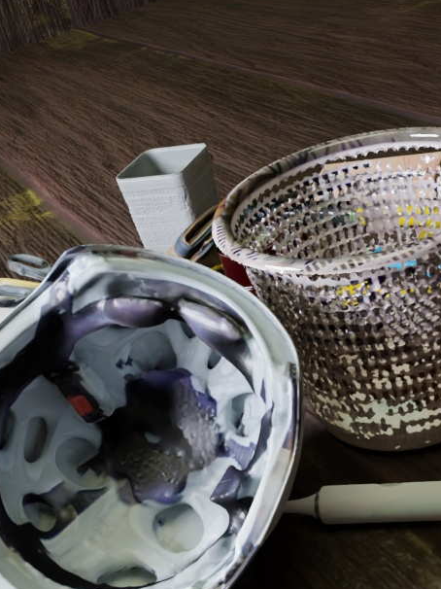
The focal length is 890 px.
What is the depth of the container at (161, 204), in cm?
106.8
